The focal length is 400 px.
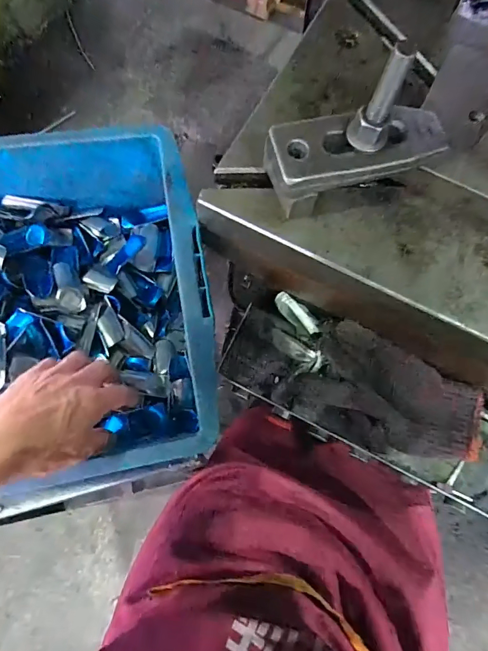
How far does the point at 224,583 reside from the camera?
411mm

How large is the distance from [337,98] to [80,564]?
117.2 centimetres

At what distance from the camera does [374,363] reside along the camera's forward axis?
1.502 ft

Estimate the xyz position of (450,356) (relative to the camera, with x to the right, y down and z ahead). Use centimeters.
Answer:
(22.8, 3.4, 43.9)

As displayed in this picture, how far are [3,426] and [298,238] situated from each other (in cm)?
29.1

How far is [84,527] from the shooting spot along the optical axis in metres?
1.05

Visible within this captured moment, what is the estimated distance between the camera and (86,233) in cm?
54.0

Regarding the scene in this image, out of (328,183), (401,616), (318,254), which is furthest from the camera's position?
(401,616)

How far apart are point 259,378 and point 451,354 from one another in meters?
0.22

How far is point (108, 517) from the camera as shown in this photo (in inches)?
42.07

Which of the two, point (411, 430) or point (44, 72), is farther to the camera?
point (44, 72)

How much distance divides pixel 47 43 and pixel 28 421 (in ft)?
5.77

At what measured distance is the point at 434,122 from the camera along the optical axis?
356mm

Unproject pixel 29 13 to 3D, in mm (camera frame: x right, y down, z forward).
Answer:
(-761, -1109, 1411)

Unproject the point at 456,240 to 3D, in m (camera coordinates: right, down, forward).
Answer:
(0.202, -0.081, 0.378)

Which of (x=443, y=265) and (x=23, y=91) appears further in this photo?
(x=23, y=91)

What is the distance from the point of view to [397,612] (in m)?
0.44

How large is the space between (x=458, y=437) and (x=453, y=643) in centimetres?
94.3

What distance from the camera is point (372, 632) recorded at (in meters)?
0.42

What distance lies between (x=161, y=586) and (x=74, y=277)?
36.5 centimetres

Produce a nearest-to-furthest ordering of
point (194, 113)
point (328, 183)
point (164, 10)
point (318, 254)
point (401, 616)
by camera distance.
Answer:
1. point (328, 183)
2. point (318, 254)
3. point (401, 616)
4. point (194, 113)
5. point (164, 10)

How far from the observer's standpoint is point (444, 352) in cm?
44.1

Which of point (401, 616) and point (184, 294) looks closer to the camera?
point (184, 294)
